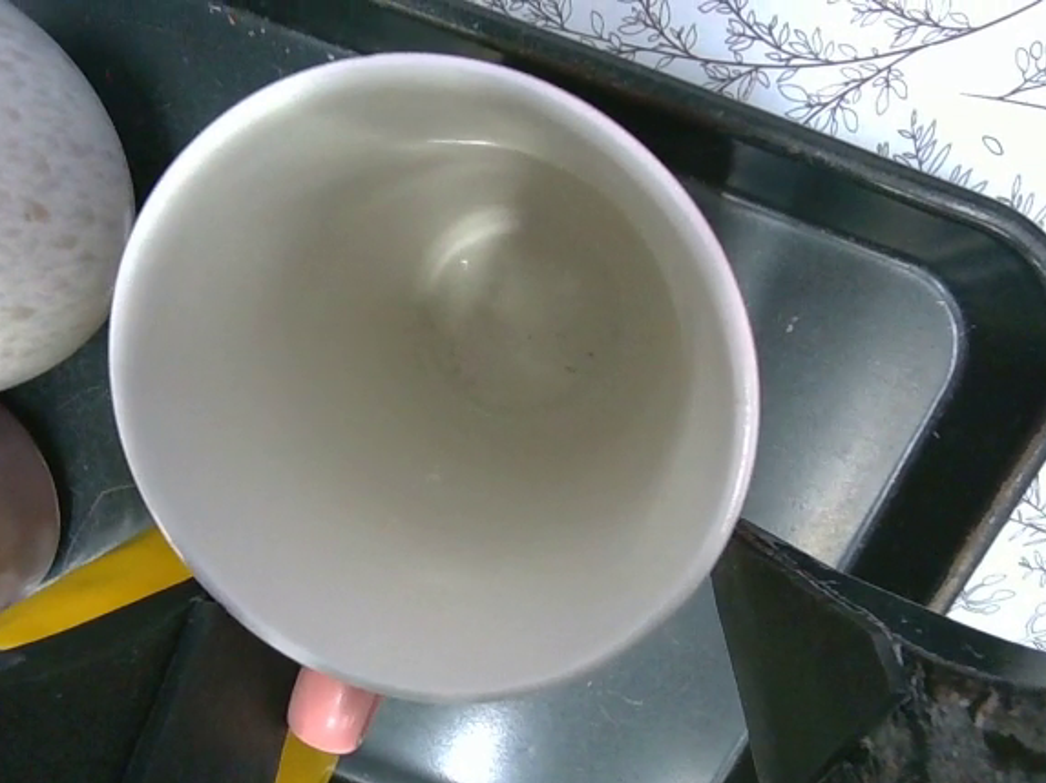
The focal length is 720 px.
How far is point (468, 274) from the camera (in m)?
0.17
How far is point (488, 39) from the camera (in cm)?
14.7
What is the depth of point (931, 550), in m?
0.17
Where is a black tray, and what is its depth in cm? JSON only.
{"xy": [919, 314], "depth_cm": 17.2}
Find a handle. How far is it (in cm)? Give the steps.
Pixel: (329, 712)
Opposite edges: (291, 700), (366, 729)
Size in the image = sqrt((366 - 291)^2 + (729 - 700)^2) = 80 px
True size ≈ 1.3 cm
Distance from the camera = focal length * true size / size in the image = 720 * 1.3 / 80 = 11.7 cm
